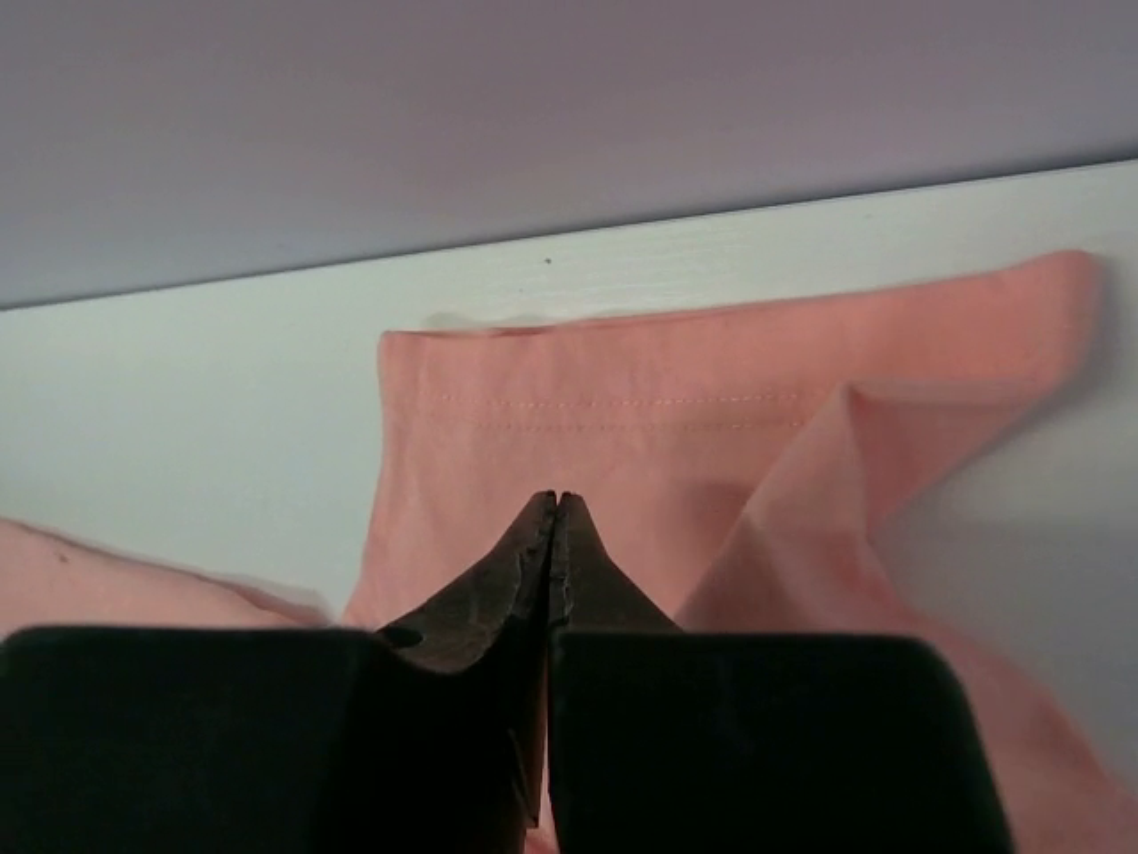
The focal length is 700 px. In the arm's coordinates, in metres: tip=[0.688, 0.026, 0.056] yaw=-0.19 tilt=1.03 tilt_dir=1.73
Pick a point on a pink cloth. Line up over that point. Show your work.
Pink cloth: pixel (740, 443)
Where the gripper would land: (618, 505)
Error right in the picture ≈ 0.032 m
Error up in the picture ≈ 0.015 m
Picture right, in the arm's axes = (cos(yaw), sin(yaw)) = (cos(-0.19), sin(-0.19)) = (0.982, -0.189)
Picture up, in the arm's axes = (-sin(yaw), cos(yaw)) = (0.189, 0.982)
Move = error right * picture right + error up * picture up = 0.032 * (0.982, -0.189) + 0.015 * (0.189, 0.982) = (0.034, 0.009) m
Goal = tip + move = (0.688, 0.026) + (0.034, 0.009) = (0.722, 0.035) m
Length of the move = sqrt(0.034^2 + 0.009^2) = 0.035 m
Lined up to begin with (within 0.02 m)? 0.035 >= 0.02, so no
